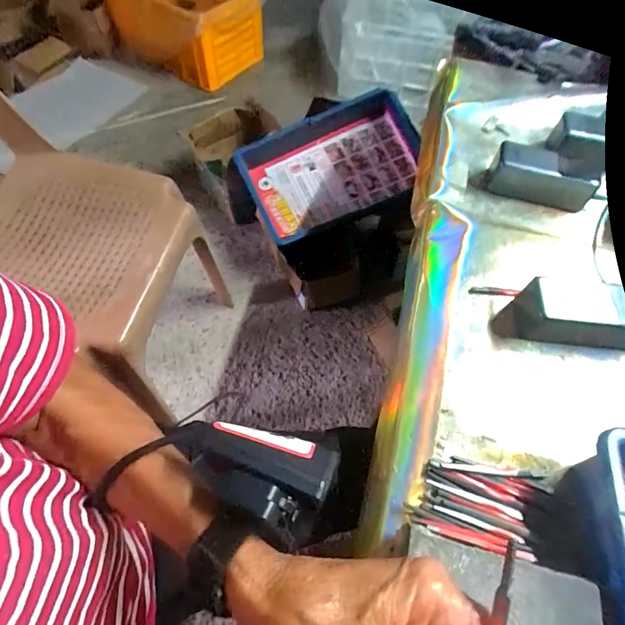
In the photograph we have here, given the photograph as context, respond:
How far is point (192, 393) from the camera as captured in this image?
97.9 centimetres

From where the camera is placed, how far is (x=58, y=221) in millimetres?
715

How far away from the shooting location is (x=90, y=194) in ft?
2.224

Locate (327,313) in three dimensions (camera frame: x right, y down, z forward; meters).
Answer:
(0.038, 0.002, 1.050)

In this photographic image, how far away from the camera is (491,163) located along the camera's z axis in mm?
566

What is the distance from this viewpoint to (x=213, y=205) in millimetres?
1132

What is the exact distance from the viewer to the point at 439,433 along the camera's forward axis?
0.388m

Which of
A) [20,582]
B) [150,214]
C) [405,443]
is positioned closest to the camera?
[20,582]

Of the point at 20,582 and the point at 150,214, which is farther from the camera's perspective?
the point at 150,214

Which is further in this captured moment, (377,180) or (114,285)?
(377,180)

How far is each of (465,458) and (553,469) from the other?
8.4 cm

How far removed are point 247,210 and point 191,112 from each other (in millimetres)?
513

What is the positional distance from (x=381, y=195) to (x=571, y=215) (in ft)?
1.672

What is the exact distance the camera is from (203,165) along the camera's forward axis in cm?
101.3

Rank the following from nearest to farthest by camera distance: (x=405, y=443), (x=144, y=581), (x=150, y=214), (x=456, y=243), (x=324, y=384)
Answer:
(x=144, y=581) < (x=405, y=443) < (x=456, y=243) < (x=150, y=214) < (x=324, y=384)

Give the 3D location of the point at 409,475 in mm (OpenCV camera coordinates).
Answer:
(89, 150, 376)

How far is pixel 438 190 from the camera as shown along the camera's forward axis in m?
0.562

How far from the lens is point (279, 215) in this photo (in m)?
1.013

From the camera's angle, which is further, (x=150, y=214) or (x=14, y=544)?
(x=150, y=214)

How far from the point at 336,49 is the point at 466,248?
1.216m

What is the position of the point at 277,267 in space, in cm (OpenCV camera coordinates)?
(-9.1, -11.6, 105.9)

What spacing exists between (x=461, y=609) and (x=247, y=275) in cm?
97.9

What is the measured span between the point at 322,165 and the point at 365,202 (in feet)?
0.487
